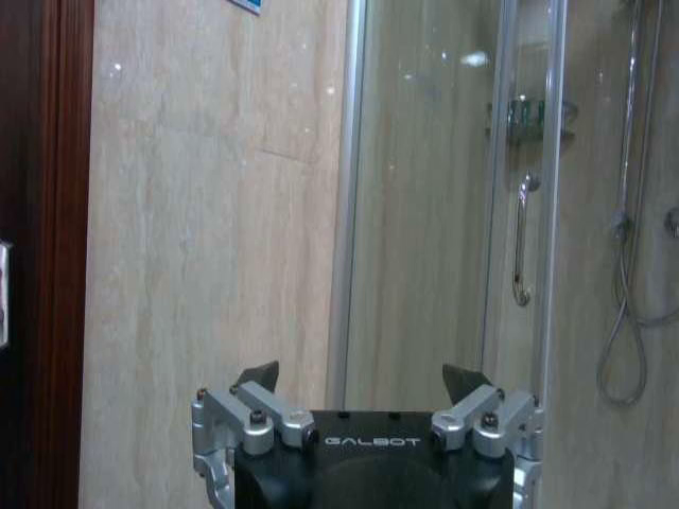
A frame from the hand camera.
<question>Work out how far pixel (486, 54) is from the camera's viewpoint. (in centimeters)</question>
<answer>59.0 centimetres</answer>
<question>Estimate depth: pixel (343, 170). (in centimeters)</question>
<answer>84.4 centimetres</answer>
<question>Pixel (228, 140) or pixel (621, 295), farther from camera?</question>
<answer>pixel (621, 295)</answer>
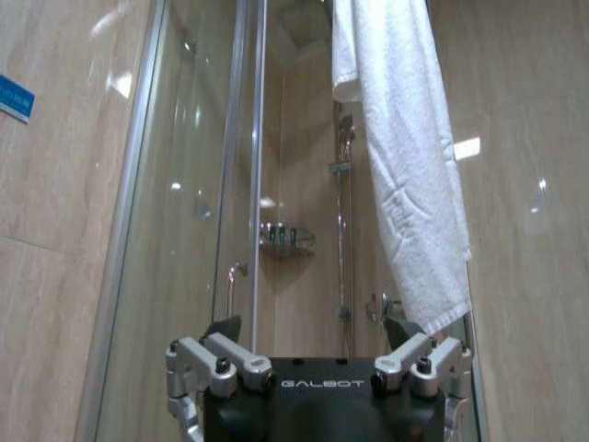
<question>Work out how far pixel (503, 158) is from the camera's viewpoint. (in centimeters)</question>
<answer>119.6 centimetres</answer>
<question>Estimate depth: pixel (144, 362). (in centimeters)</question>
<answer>69.5 centimetres</answer>
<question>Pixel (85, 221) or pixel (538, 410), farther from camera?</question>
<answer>pixel (538, 410)</answer>
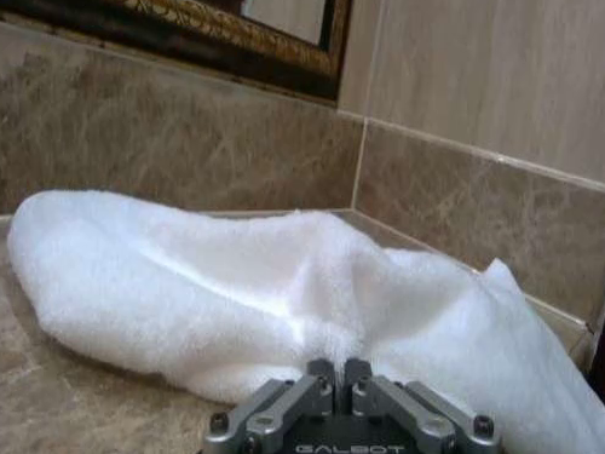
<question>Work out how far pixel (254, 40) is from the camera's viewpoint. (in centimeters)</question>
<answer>44.4 centimetres</answer>
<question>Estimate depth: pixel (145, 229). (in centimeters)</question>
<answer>24.9 centimetres</answer>
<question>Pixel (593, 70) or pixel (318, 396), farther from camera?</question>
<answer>pixel (593, 70)</answer>
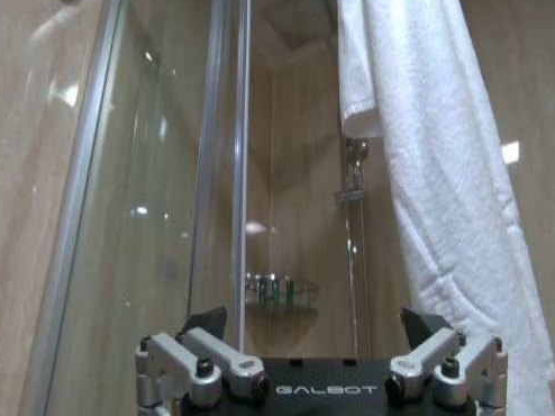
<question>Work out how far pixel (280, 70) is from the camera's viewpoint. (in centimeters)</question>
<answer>183.4 centimetres</answer>
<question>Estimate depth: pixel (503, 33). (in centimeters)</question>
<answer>129.1 centimetres</answer>
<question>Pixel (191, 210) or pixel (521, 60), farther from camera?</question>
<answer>pixel (521, 60)</answer>
